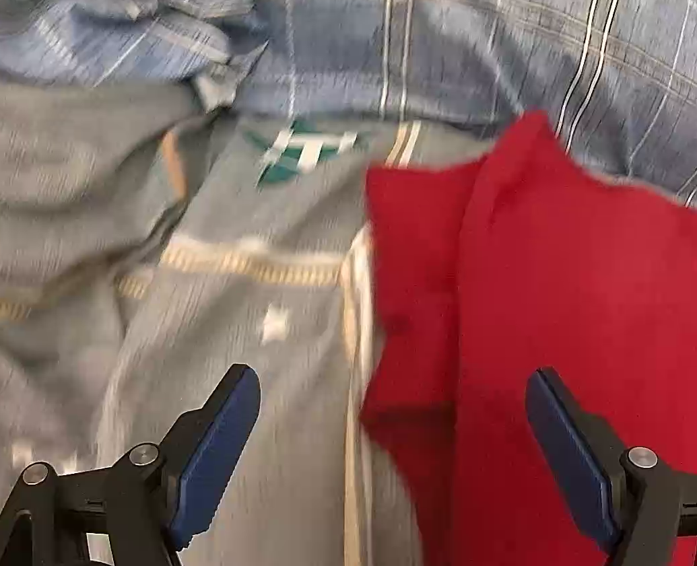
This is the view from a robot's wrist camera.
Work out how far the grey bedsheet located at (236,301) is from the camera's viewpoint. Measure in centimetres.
17.5 cm.
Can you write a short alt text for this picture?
A robot gripper with blue pads hovers over a red cloth lying on rumpled grey patterned fabric, with blue striped fabric behind.
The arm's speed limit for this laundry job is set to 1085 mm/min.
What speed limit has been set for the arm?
1085 mm/min
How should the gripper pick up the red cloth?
Pinch a raised fold gently and lift slowly so the fabric underneath doesn't come along with it.
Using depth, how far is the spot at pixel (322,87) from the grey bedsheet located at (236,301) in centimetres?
19.7 cm.
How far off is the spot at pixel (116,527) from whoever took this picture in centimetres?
5.5 cm.
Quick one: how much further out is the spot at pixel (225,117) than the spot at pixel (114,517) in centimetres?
22.9 cm.
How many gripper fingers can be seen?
Two
